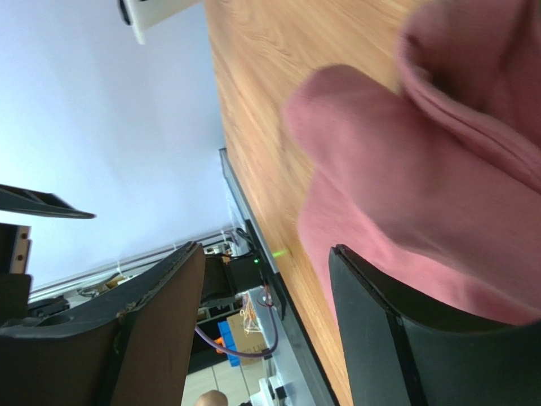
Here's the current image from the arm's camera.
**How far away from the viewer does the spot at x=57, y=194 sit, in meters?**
0.780 m.

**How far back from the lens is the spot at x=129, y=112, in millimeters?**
710 mm.

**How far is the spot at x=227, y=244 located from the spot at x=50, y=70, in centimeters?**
59.0 cm.

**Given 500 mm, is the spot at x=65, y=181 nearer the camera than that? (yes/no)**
No.

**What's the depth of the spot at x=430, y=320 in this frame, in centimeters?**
6.5 cm.

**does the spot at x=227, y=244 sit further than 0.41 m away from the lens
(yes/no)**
Yes.

